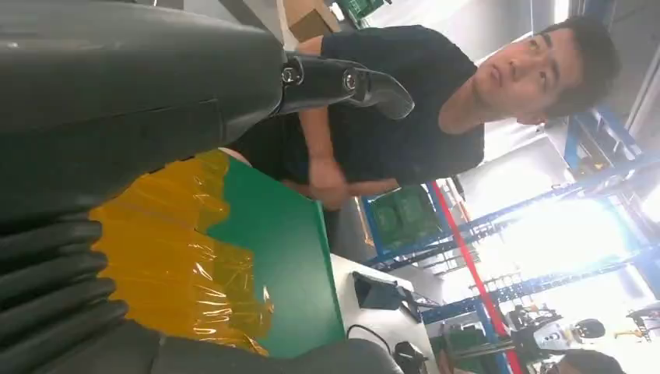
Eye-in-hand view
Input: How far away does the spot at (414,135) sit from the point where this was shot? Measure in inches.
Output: 30.1 in
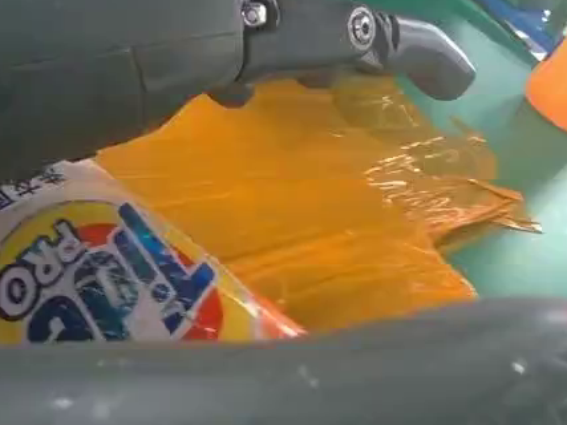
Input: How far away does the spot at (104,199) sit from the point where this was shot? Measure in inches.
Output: 6.7 in
